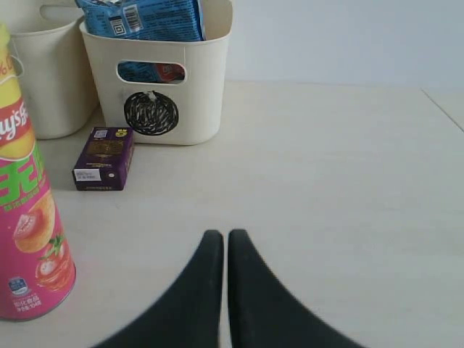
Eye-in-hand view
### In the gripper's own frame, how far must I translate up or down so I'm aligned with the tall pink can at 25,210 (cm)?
Down by 3.7 centimeters

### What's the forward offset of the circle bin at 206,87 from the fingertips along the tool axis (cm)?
~33.0 centimeters

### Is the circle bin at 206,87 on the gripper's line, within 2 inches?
Yep

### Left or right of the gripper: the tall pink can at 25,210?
Left

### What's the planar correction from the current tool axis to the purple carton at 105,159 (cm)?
Left by 13.5 centimeters, then down by 6.7 centimeters

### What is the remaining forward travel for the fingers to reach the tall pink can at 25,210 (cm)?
~9.9 centimeters

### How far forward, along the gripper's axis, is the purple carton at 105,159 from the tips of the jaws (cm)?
~27.2 centimeters

